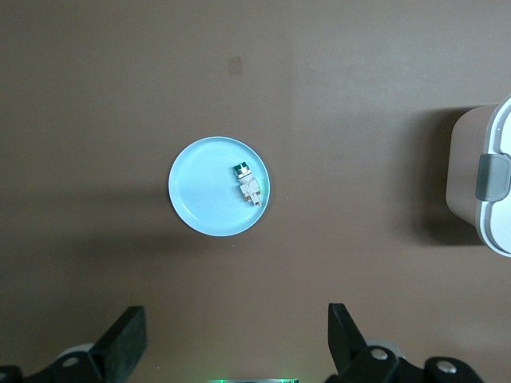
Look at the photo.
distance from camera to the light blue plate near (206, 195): 57.9 cm
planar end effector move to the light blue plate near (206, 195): Left: 8.7 cm, up: 2.4 cm
